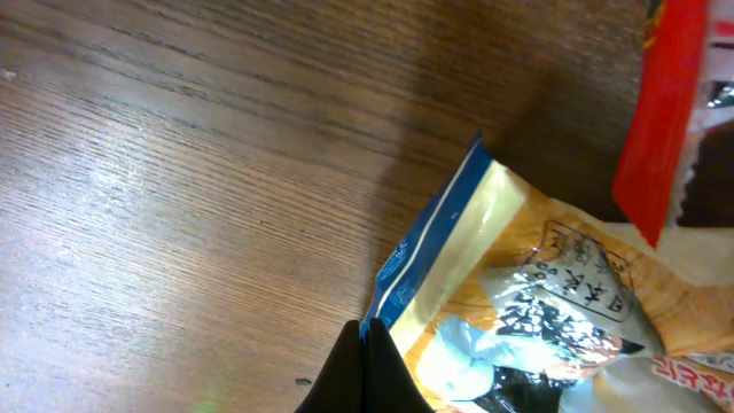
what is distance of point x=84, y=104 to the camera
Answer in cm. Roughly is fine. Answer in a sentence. The range from the camera to point x=84, y=104 is 11 cm.
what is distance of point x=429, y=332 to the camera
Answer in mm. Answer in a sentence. The depth of point x=429, y=332 is 106 mm.
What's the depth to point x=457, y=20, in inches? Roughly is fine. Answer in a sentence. Point x=457, y=20 appears at a camera distance of 3 in.
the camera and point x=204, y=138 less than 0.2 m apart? Yes.
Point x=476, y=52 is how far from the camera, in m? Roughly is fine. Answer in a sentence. The depth of point x=476, y=52 is 0.09 m.
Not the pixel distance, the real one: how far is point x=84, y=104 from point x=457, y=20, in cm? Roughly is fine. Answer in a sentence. The Euclidean distance from point x=84, y=104 to point x=457, y=20 measures 11 cm.
